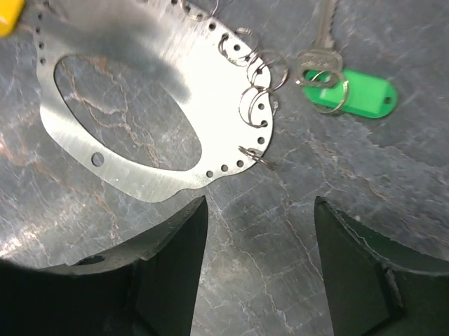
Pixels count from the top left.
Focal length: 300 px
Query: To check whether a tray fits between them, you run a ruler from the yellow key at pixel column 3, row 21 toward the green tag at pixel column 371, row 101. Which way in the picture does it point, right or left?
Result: right
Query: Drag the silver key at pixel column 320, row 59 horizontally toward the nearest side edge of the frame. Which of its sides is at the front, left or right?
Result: right
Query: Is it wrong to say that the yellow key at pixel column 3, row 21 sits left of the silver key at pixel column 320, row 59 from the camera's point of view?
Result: no
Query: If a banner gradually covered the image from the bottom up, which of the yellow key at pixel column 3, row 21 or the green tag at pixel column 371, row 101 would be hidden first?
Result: the green tag
